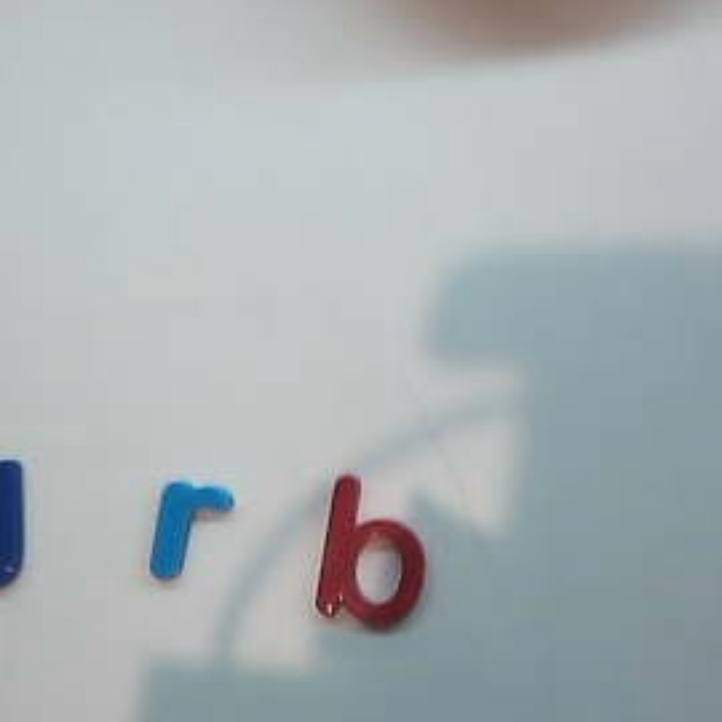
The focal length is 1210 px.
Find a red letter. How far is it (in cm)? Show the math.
Location: (346, 536)
Endpoints: (324, 546), (424, 562)
Size in the image = sqrt((424 - 324)^2 + (562 - 546)^2) = 101 px
True size ≈ 2.3 cm
Depth = focal length * true size / size in the image = 1210 * 2.3 / 101 = 27.6 cm
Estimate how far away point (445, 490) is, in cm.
27.7
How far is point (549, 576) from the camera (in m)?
0.268
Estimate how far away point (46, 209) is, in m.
0.316
